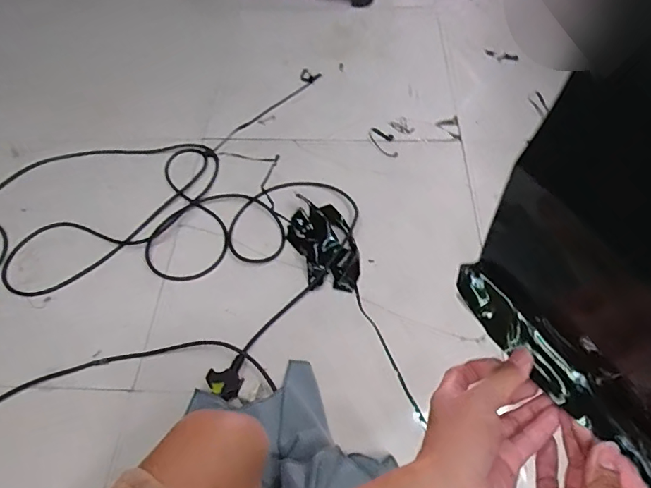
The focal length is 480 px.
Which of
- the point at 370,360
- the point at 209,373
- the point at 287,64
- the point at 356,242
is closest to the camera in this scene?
the point at 209,373

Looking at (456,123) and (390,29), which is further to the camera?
(390,29)

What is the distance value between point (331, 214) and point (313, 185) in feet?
0.318

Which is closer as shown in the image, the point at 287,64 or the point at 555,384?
the point at 555,384

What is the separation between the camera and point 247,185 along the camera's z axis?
1028 millimetres

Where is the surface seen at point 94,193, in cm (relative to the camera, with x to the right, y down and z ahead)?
(-53.1, -11.6, 109.2)

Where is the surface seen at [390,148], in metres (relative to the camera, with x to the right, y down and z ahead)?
(0.152, -0.224, 1.114)

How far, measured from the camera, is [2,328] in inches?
33.31

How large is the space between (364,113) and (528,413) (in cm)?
98.6

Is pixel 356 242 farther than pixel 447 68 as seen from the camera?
No

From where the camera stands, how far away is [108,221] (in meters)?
1.078

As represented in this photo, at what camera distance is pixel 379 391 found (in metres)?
0.830

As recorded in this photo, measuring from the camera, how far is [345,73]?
1.308 meters

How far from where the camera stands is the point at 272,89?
4.495 ft

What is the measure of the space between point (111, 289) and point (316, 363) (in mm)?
402

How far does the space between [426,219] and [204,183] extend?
486mm

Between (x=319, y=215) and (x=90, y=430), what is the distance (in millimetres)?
546

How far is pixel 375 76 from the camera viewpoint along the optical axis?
129.8 centimetres

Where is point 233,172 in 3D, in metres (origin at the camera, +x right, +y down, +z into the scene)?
(-0.206, -0.160, 1.058)

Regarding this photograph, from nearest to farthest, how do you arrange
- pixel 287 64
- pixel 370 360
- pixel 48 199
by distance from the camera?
1. pixel 370 360
2. pixel 48 199
3. pixel 287 64

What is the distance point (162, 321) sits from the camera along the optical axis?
2.714 feet

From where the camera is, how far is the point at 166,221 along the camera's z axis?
38.35 inches

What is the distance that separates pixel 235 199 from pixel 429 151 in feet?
1.512
